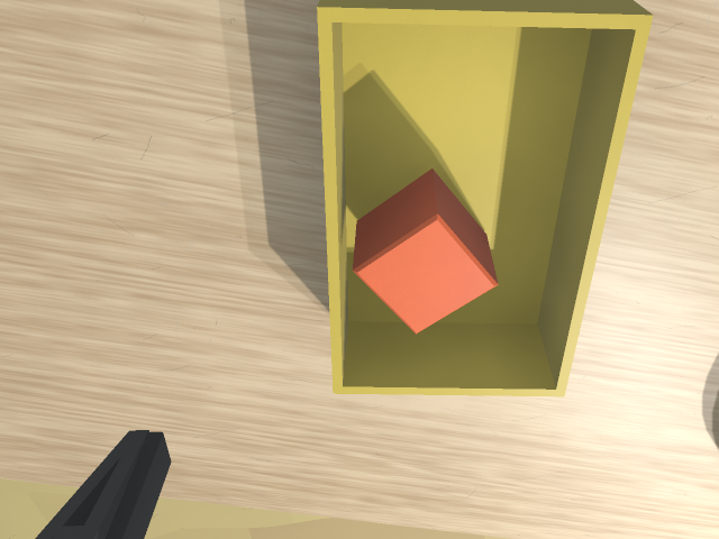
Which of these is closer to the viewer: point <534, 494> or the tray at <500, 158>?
The tray at <500, 158> is the nearer one.
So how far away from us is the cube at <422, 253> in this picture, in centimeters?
The depth is 24.6 cm.
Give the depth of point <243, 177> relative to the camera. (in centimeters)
28.0 cm, roughly.
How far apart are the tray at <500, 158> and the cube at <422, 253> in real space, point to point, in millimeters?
They're about 55 mm apart.
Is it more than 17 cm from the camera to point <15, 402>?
Yes
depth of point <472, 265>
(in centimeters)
Its depth is about 24.8 cm.
